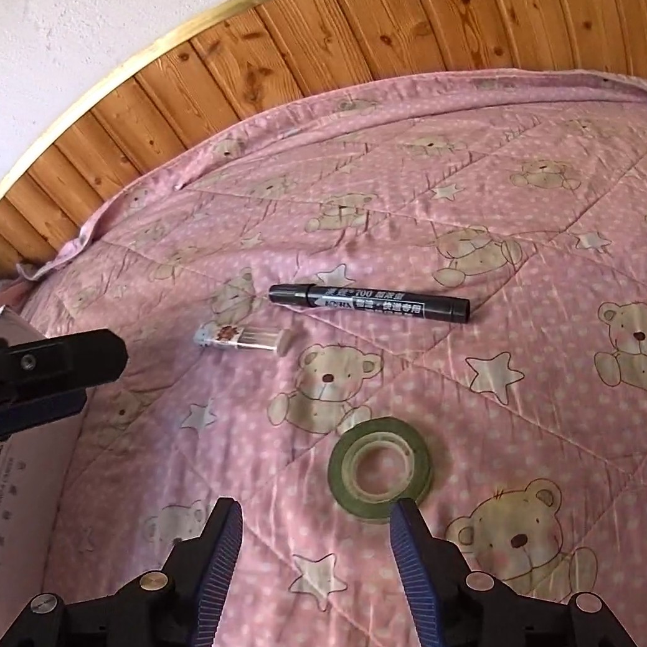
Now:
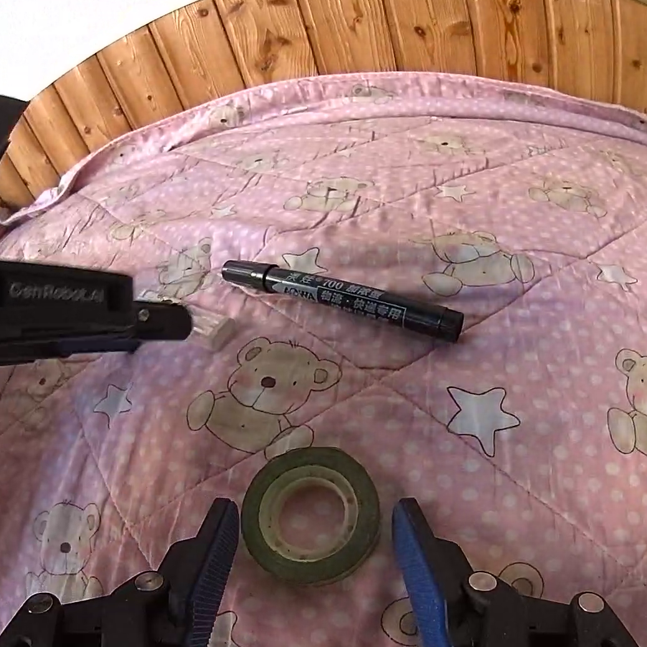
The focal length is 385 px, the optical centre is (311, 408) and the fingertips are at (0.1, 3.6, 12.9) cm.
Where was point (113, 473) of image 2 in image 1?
[212, 472]
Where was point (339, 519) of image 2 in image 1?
[402, 468]
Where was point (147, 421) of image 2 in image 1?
[234, 425]
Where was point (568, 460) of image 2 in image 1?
[566, 398]
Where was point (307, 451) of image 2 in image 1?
[369, 423]
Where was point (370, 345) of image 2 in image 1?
[402, 336]
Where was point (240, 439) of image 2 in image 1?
[315, 425]
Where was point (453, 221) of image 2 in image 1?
[450, 220]
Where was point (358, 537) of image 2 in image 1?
[418, 477]
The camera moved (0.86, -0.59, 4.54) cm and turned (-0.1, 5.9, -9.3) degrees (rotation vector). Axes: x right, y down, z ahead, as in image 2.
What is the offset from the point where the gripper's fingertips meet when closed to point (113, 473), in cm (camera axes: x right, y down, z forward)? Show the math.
In image 1: (212, 472)
Lens distortion: too large to triangulate
Depth ≈ 15.8 cm
Right of the camera ≈ -9.1 cm
Down from the camera ≈ 3.0 cm
Offset = (right, down, depth) − fingertips = (-9.1, 3.0, 15.8) − (0.1, 3.6, 12.9) = (-9.2, -0.6, 2.9) cm
Between the fingers? no
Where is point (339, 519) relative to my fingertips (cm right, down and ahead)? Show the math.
In image 1: (402, 468)
Lens distortion: small
With the camera's turn undone = (402, 468) rotated by (0.1, -5.9, 9.3) degrees = (351, 477)
Shift in y = 477 − 519 = -42 px
Pixels from centre = 477 − 408 = 69 px
Depth = (focal length × move down − pixels from centre × move ahead) / shift = (385 × (-0.59) − 69 × 4.54) / (-42) = (-227.15 − 313.26) / (-42) = -540.41 / (-42) = 12.9 cm
Right of the camera = (x − centre x) × depth / focal length = (339 − 311) × 12.9 / 385 = 0.9 cm
Down from the camera = (y − centre y) × depth / focal length = (519 − 408) × 12.9 / 385 = 3.7 cm
Offset = (right, down, depth) − fingertips = (0.9, 3.7, 12.9) − (0.1, 3.6, 12.9) = (0.8, 0.1, 0.0) cm
Between the fingers? yes
